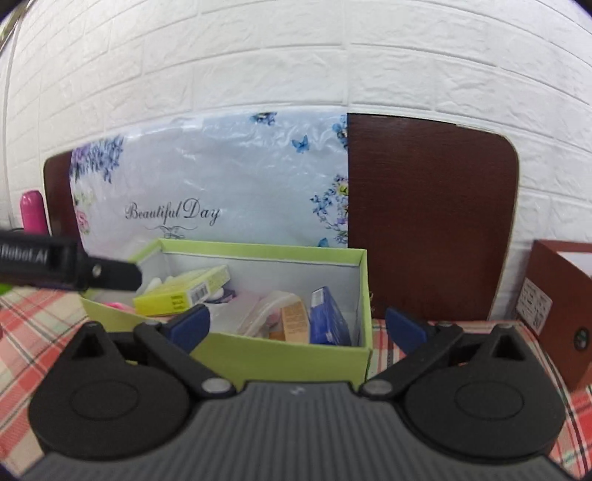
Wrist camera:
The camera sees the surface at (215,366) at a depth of 7.5in.
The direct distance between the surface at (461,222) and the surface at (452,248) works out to 1.2in.
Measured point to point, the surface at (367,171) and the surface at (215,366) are 9.4in apart.
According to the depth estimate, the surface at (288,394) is 2.1in from the camera.
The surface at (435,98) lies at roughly 10.1in from the camera.
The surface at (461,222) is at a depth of 10.8in.
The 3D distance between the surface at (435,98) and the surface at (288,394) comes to 12.8in.
